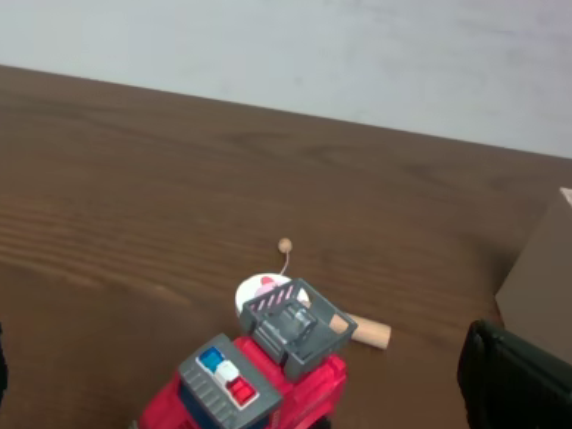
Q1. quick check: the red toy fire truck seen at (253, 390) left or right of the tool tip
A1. Right.

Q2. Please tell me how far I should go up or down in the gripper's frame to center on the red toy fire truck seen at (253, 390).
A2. Down: 92 millimeters.

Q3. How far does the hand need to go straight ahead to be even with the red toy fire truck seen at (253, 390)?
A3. About 67 millimeters.

